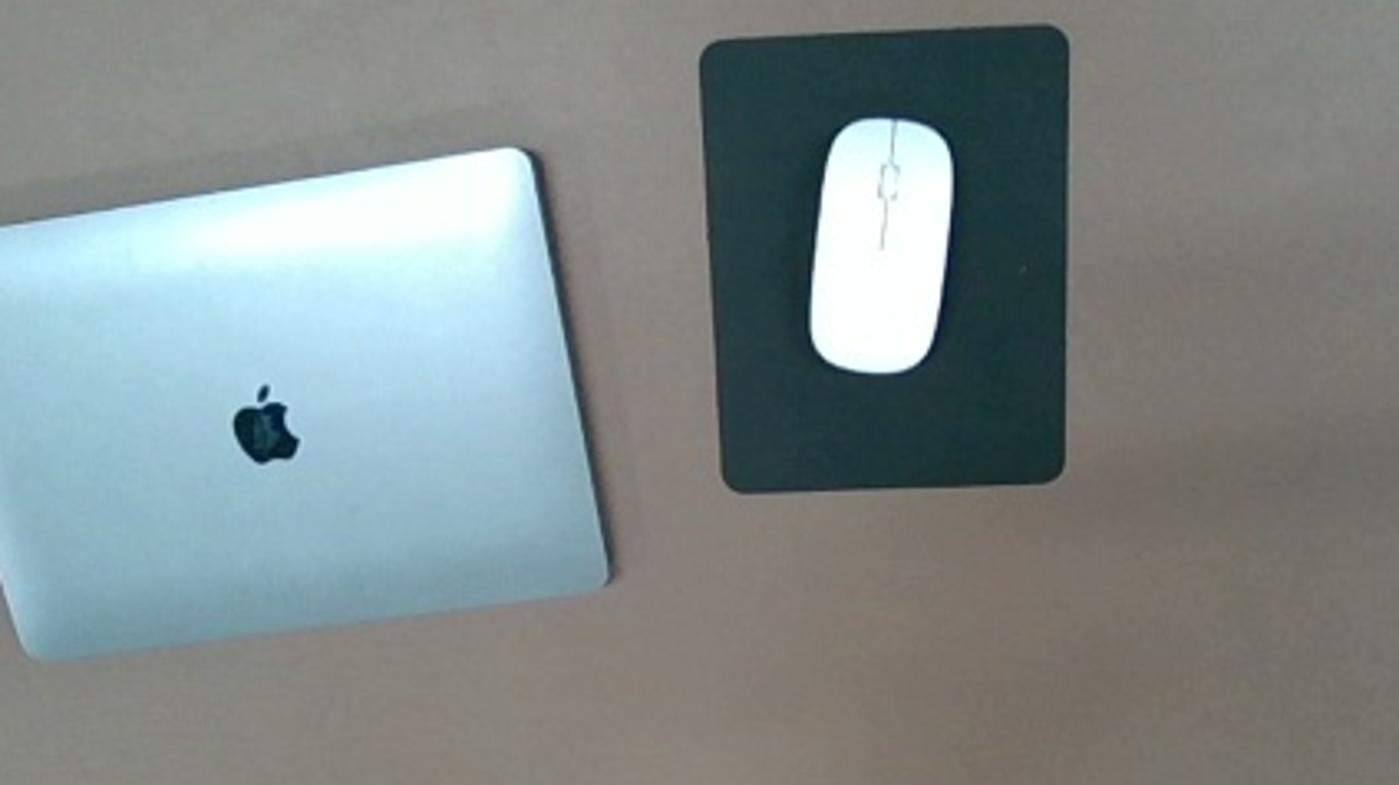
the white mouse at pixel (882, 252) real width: 6cm
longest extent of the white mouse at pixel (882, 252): 11cm
